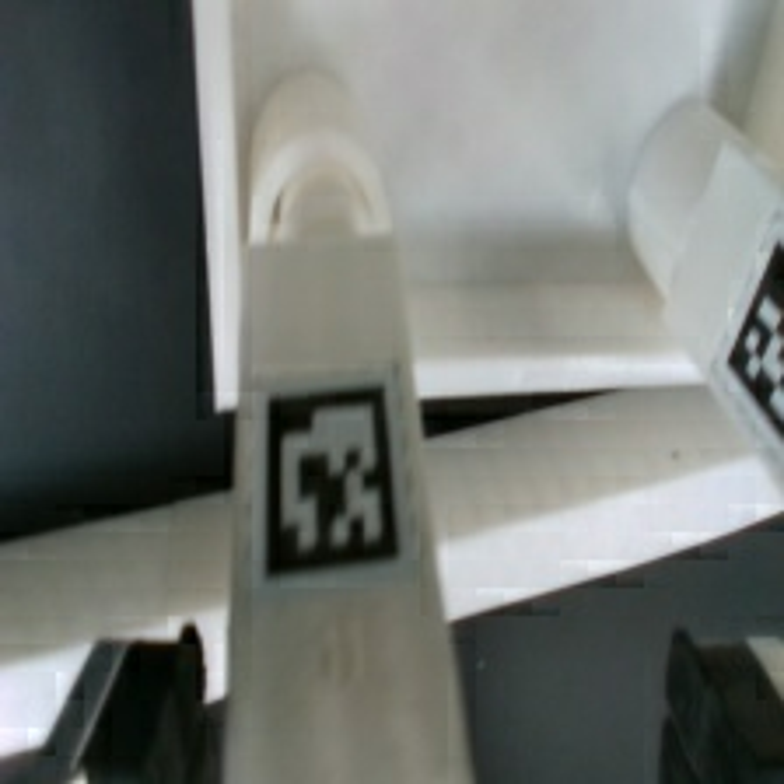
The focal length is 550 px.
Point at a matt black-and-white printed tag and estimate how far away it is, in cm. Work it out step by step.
Location: (330, 477)
Edges: (267, 484), (389, 474)
Span in the image = √((389 − 267)² + (484 − 474)²) = 122 px
Physical span ≈ 1.9 cm
Distance = focal length × physical span ÷ span in the image = 550 × 1.9 ÷ 122 = 8.6 cm
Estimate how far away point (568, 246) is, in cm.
17.7
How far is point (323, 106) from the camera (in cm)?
13.4
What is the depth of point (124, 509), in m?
0.174
